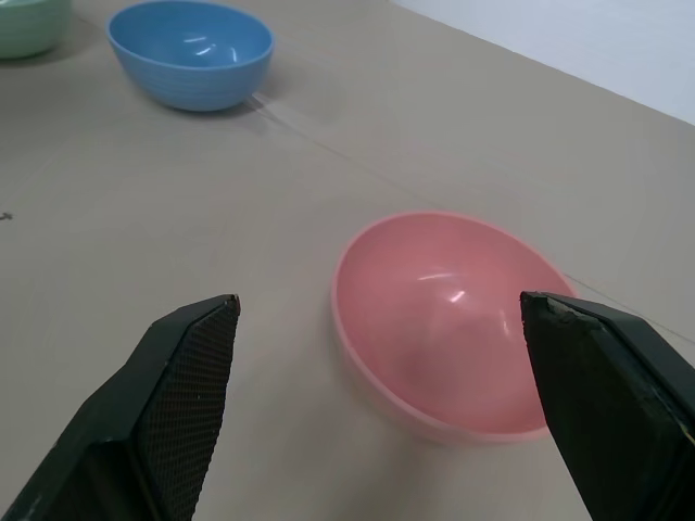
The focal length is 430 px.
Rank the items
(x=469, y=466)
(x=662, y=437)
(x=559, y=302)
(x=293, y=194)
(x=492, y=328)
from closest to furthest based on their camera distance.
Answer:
(x=662, y=437)
(x=559, y=302)
(x=469, y=466)
(x=492, y=328)
(x=293, y=194)

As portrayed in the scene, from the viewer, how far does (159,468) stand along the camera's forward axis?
0.061m

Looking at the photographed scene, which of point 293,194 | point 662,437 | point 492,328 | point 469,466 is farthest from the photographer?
point 293,194

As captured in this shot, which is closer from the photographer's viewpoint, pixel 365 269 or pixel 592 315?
pixel 592 315

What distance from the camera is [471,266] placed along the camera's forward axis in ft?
0.897

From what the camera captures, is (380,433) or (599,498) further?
(380,433)

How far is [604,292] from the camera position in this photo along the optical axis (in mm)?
320

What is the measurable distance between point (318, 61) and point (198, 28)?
13.9cm

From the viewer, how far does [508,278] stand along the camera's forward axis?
0.274m

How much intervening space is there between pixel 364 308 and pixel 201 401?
178 millimetres

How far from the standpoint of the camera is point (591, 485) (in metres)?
0.071

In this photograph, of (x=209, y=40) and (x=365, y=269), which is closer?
(x=365, y=269)

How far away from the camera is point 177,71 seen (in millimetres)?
311

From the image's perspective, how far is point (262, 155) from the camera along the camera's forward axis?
353 mm

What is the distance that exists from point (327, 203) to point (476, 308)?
0.442ft

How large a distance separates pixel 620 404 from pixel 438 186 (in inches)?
12.63

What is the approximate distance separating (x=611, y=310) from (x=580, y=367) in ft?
0.042

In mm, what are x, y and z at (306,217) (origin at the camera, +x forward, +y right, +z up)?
(314, -26, 31)

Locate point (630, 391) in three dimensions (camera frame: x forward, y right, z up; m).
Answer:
(0.063, 0.043, -0.019)

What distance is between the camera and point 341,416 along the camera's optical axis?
8.56 inches

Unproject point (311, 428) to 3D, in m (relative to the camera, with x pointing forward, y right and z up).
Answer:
(0.209, -0.015, -0.082)

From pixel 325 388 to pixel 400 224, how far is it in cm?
10.4

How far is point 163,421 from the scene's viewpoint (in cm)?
6.3
